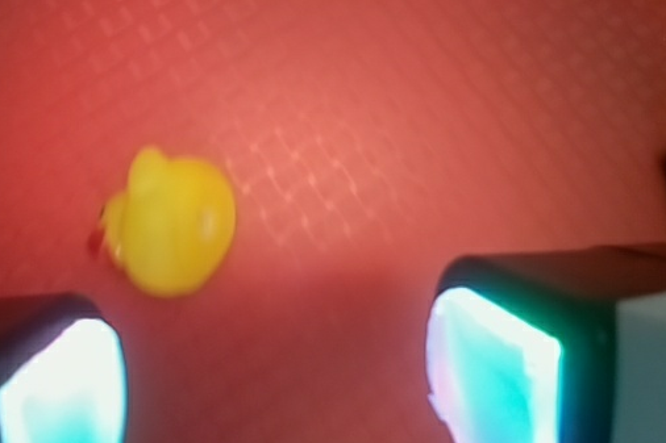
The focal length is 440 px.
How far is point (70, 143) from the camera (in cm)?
11.6
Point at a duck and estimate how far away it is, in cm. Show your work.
Position in the image: (173, 225)
Endpoints: (133, 283), (207, 162)
Apparent size = sqrt((207 - 133)^2 + (283 - 162)^2) = 142 px
Real size: about 3.1 cm
Depth = focal length * real size / apparent size = 440 * 3.1 / 142 = 9.6 cm
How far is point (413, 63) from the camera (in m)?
0.13
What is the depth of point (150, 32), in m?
0.12
